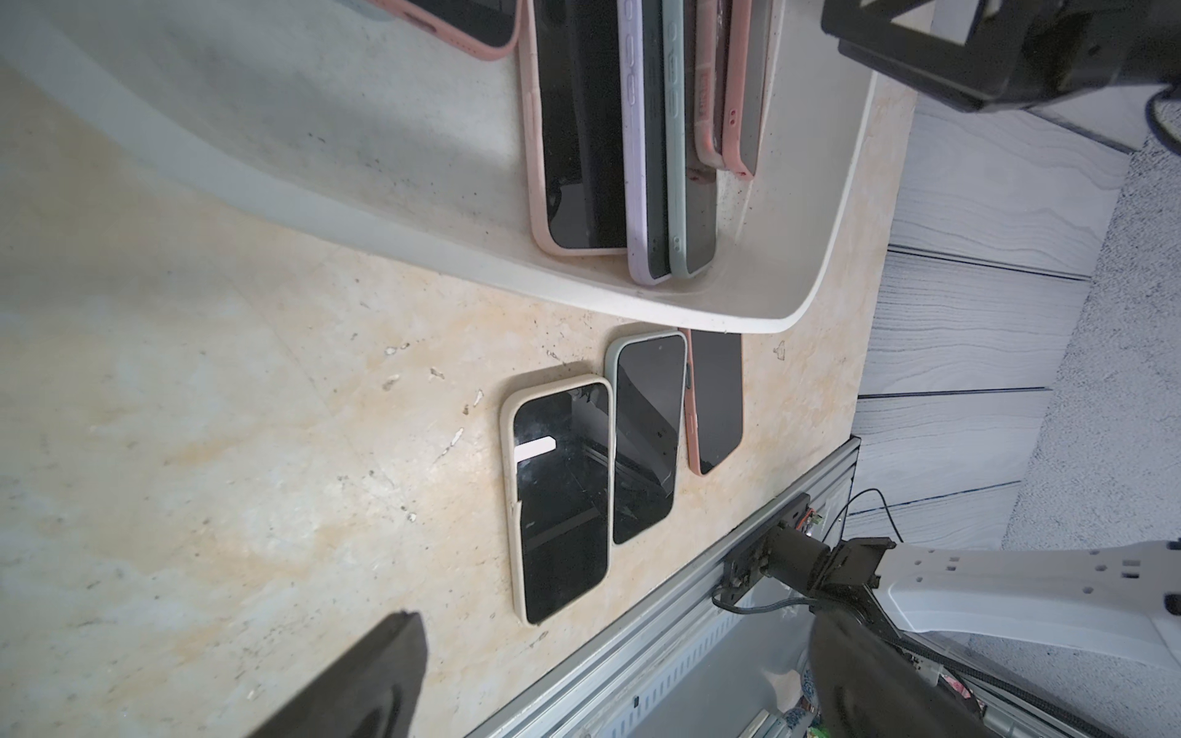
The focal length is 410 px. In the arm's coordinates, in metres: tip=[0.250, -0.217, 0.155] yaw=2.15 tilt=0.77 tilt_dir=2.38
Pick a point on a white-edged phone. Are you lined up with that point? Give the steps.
White-edged phone: at (560, 416)
Spot straight below the gripper: (397, 436)
Error right in the image ≈ 0.085 m
Error up in the image ≈ -0.010 m (measured parallel to the ground, though from here the point appears above the landing spot)
Image right, in the arm's axes = (cos(yaw), sin(yaw)) = (cos(2.15), sin(2.15)) = (-0.547, 0.837)
Image up, in the arm's axes = (-sin(yaw), cos(yaw)) = (-0.837, -0.547)
Move = error right · image right + error up · image up = 0.085 · (-0.547, 0.837) + (-0.010) · (-0.837, -0.547) = (-0.038, 0.077) m
Goal = tip + move = (0.250, -0.217) + (-0.038, 0.077) = (0.212, -0.140) m
Distance to move = √((-0.038)² + 0.077²) = 0.086 m
Lined up (within 0.02 m)? 0.086 ≥ 0.02, so no
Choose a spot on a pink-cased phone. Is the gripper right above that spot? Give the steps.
Pink-cased phone: at (481, 50)
Spot straight below the gripper: (397, 436)
Error right in the image ≈ 0.048 m
Error up in the image ≈ 0.149 m
Image right, in the arm's axes = (cos(yaw), sin(yaw)) = (cos(2.15), sin(2.15)) = (-0.547, 0.837)
Image up, in the arm's axes = (-sin(yaw), cos(yaw)) = (-0.837, -0.547)
Move = error right · image right + error up · image up = 0.048 · (-0.547, 0.837) + 0.149 · (-0.837, -0.547) = (-0.151, -0.041) m
Goal = tip + move = (0.250, -0.217) + (-0.151, -0.041) = (0.099, -0.258) m
Distance to move = √((-0.151)² + (-0.041)²) = 0.156 m
Lined up (within 0.02 m)? 0.156 ≥ 0.02, so no
